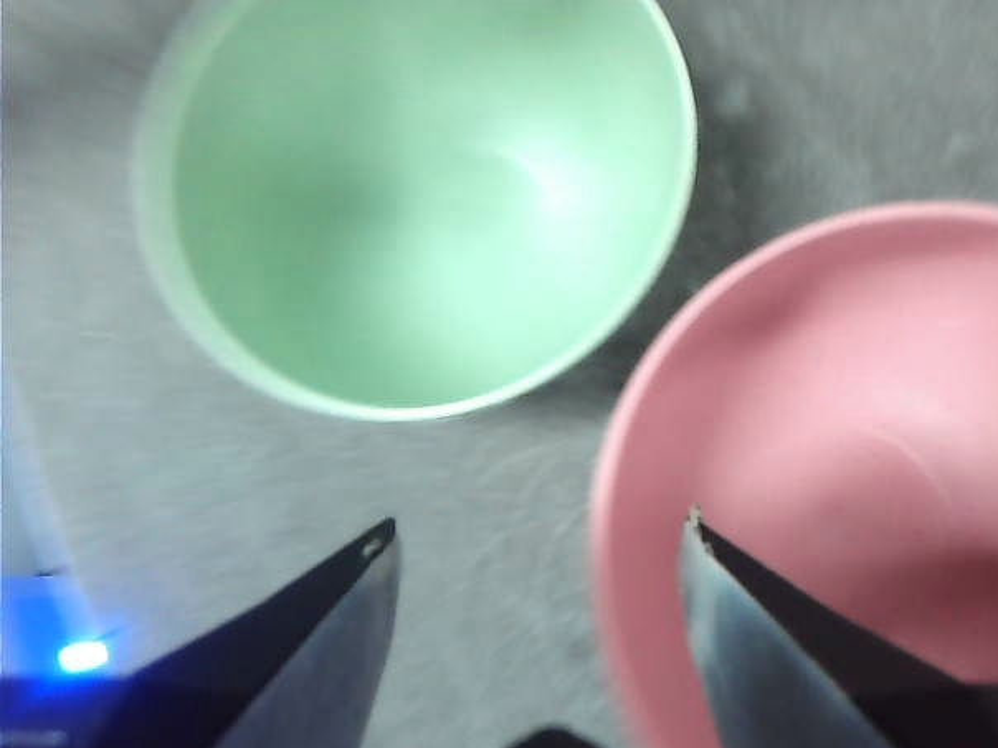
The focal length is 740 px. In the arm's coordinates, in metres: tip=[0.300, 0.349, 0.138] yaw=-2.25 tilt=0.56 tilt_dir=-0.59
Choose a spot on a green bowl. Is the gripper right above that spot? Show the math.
Green bowl: pixel (408, 205)
Where the gripper would land: (558, 536)
Error right in the picture ≈ -0.055 m
Error up in the picture ≈ 0.118 m
Picture right, in the arm's axes = (cos(yaw), sin(yaw)) = (cos(-2.25), sin(-2.25)) = (-0.628, -0.778)
Picture up, in the arm's axes = (-sin(yaw), cos(yaw)) = (0.778, -0.628)
Move = error right × picture right + error up × picture up = -0.055 × (-0.628, -0.778) + 0.118 × (0.778, -0.628) = (0.126, -0.031) m
New position = tip + move = (0.300, 0.349) + (0.126, -0.031) = (0.426, 0.318) m
Distance to move = √(0.126² + (-0.031)²) = 0.130 m
Lined up (within 0.02 m)? 0.130 ≥ 0.02, so no
